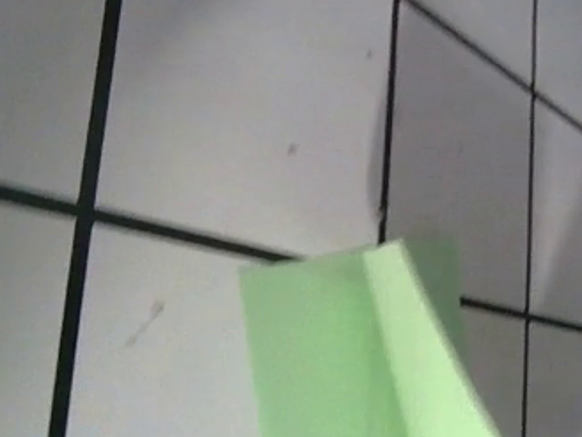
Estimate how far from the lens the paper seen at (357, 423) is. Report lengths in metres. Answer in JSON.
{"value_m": 0.206}
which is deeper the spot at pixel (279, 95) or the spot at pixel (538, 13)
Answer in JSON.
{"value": "spot at pixel (538, 13)"}
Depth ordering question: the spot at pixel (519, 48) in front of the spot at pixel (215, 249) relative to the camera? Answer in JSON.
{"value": false}
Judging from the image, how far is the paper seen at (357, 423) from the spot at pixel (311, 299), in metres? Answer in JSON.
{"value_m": 0.042}
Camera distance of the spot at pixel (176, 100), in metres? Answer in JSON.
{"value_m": 0.173}
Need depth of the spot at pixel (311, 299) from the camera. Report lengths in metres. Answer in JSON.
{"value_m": 0.198}
